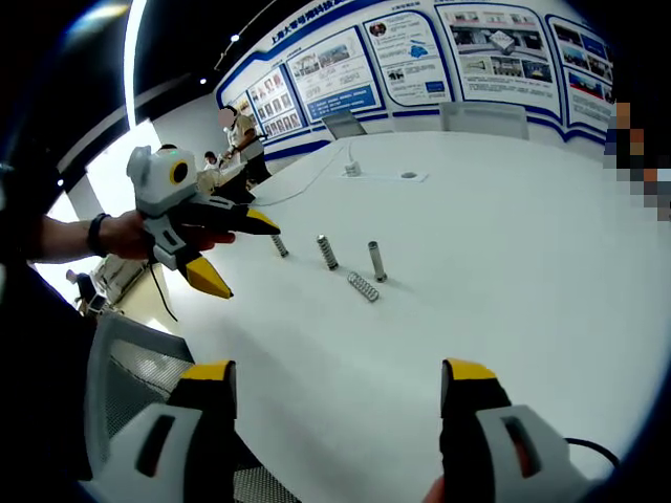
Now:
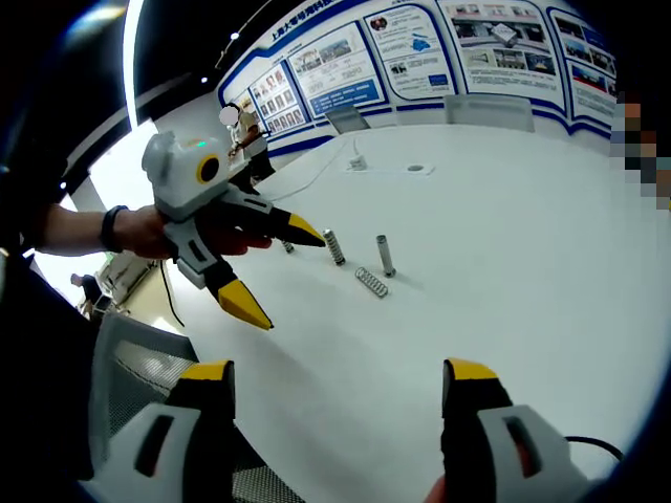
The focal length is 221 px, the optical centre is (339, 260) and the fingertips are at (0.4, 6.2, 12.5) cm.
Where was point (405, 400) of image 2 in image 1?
[399, 402]
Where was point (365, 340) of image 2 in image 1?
[357, 342]
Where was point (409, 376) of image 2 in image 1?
[403, 378]
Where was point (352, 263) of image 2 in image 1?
[345, 268]
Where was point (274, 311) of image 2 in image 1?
[264, 311]
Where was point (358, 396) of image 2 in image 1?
[352, 398]
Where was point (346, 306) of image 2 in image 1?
[338, 310]
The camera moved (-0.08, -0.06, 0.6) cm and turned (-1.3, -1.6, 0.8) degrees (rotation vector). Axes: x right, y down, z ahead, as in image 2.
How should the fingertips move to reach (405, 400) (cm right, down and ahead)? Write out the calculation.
In image 1: (399, 402)
Lens distortion: too large to triangulate
Depth by eye ≈ 15.7 cm
Right of the camera ≈ 5.7 cm
Down from the camera ≈ 12.1 cm
Offset = (right, down, depth) - fingertips = (5.7, 12.1, 15.7) - (0.4, 6.2, 12.5) = (5.3, 5.9, 3.2) cm
Between the fingers? no
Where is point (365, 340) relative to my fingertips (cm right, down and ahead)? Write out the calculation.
In image 1: (357, 342)
Lens distortion: small
Without the rotation = (357, 342) rotated by (1.3, 1.6, -0.8) degrees = (364, 336)
Disparity in y = 336 - 340 = -4 px, too small to triangulate
Depth by eye ≈ 21.7 cm
Right of the camera ≈ 2.7 cm
Down from the camera ≈ 8.2 cm
Offset = (right, down, depth) - fingertips = (2.7, 8.2, 21.7) - (0.4, 6.2, 12.5) = (2.3, 2.0, 9.2) cm
Between the fingers? no
